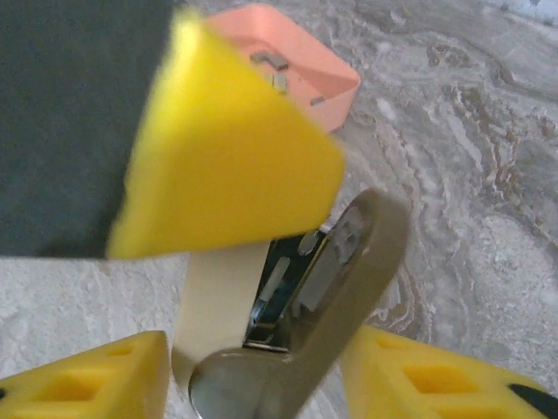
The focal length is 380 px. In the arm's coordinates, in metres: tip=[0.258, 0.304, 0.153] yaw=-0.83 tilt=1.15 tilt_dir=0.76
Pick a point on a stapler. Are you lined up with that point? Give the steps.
Stapler: pixel (347, 266)
Going straight down, the gripper lands at: (255, 346)
Gap right in the picture ≈ 0.018 m
Gap up in the picture ≈ 0.002 m
Picture right, in the arm's axes = (cos(yaw), sin(yaw)) = (cos(-0.83), sin(-0.83)) = (0.675, -0.738)
Picture up, in the arm's axes = (-sin(yaw), cos(yaw)) = (0.738, 0.675)
Move = gap right · picture right + gap up · picture up = 0.018 · (0.675, -0.738) + 0.002 · (0.738, 0.675) = (0.014, -0.012) m
New position = tip + move = (0.258, 0.304) + (0.014, -0.012) = (0.272, 0.292) m
Distance to move = √(0.014² + (-0.012)²) = 0.018 m
Lined up (within 0.02 m)? 0.018 < 0.02, so yes
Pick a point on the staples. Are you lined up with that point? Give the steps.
Staples: pixel (271, 62)
Going straight down, the gripper lands at: (255, 346)
Gap right in the picture ≈ 0.018 m
Gap up in the picture ≈ 0.343 m
Picture right, in the arm's axes = (cos(yaw), sin(yaw)) = (cos(-0.83), sin(-0.83)) = (0.675, -0.738)
Picture up, in the arm's axes = (-sin(yaw), cos(yaw)) = (0.738, 0.675)
Move = gap right · picture right + gap up · picture up = 0.018 · (0.675, -0.738) + 0.343 · (0.738, 0.675) = (0.265, 0.218) m
New position = tip + move = (0.258, 0.304) + (0.265, 0.218) = (0.523, 0.522) m
Distance to move = √(0.265² + 0.218²) = 0.343 m
Lined up (within 0.02 m)? 0.343 ≥ 0.02, so no
